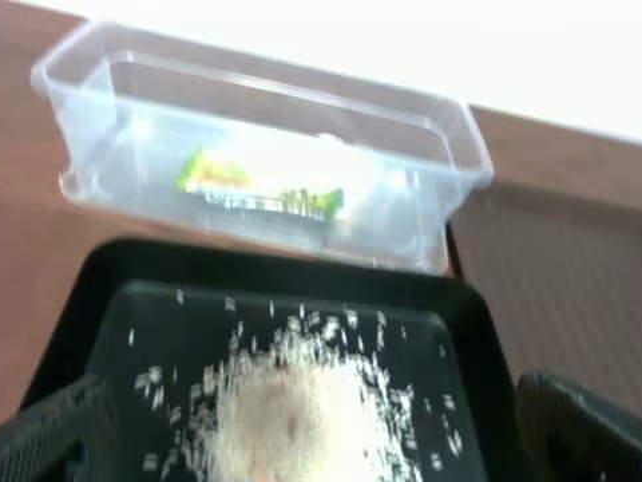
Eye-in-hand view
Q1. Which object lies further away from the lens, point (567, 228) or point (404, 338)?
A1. In this photo, of point (567, 228) and point (404, 338), the more distant one is point (567, 228).

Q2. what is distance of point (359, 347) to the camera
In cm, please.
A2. Seen from the camera, point (359, 347) lies at a depth of 30.5 centimeters.

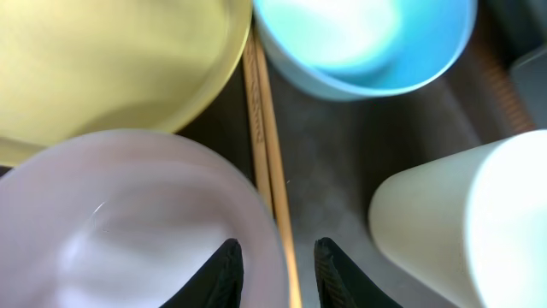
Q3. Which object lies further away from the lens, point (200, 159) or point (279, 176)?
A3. In this photo, of point (200, 159) and point (279, 176), the more distant one is point (279, 176).

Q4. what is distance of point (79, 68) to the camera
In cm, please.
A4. Seen from the camera, point (79, 68) lies at a depth of 14.6 centimeters.

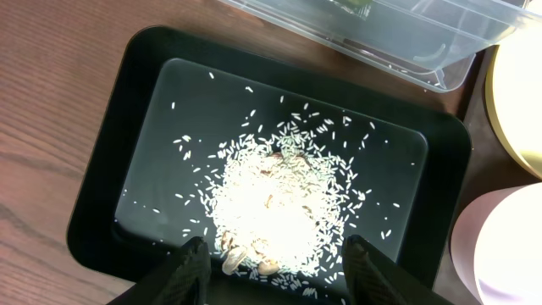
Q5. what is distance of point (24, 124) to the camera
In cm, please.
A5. Seen from the camera, point (24, 124) lies at a depth of 24.0 centimeters.

